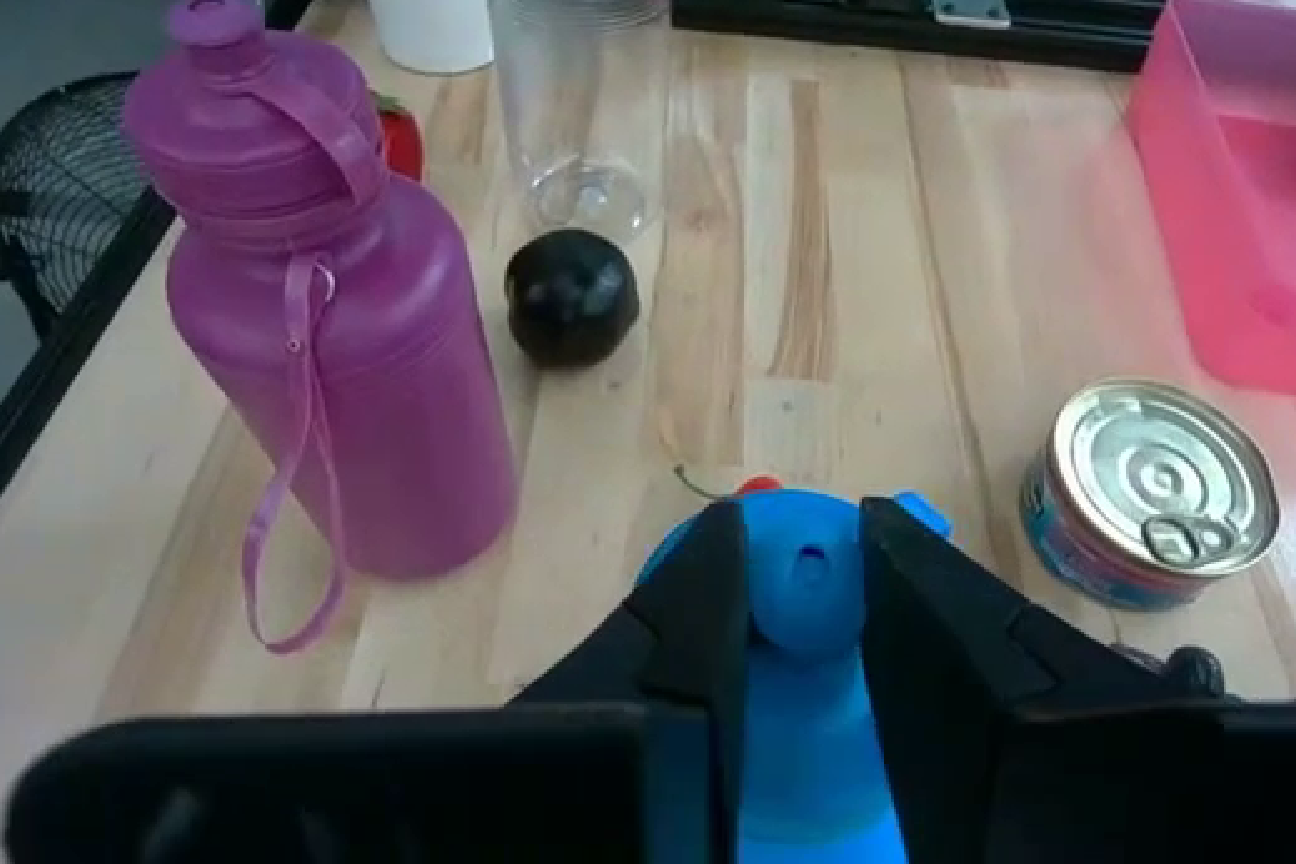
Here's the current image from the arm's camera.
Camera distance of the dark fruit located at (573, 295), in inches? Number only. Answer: 12.9
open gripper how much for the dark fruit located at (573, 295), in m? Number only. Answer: 0.052
